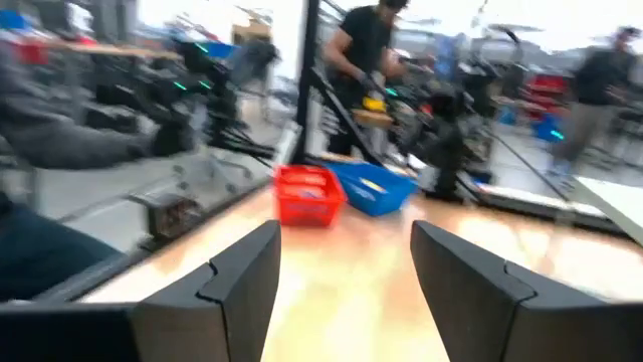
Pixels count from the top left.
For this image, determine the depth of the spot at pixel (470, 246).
8.2cm
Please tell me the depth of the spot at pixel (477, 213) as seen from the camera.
67.6cm
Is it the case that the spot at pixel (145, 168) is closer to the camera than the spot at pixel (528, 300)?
No
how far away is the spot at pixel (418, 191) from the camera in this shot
75.9cm
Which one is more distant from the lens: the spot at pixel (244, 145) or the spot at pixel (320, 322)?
The spot at pixel (244, 145)
